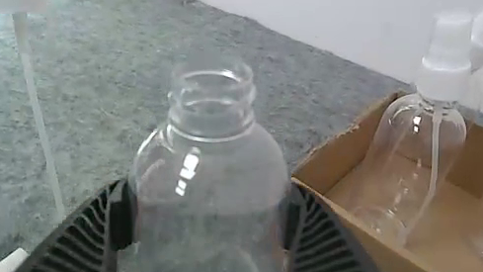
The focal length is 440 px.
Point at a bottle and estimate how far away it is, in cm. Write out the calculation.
Location: (209, 179)
Edges: (134, 197), (286, 197)
Apparent size = 286 − 134 = 152 px
Actual size ≈ 4.1 cm
Depth = focal length × actual size / apparent size = 440 × 4.1 / 152 = 11.9 cm
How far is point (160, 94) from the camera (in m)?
0.39
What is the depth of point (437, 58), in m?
0.22
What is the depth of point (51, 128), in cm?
33.8
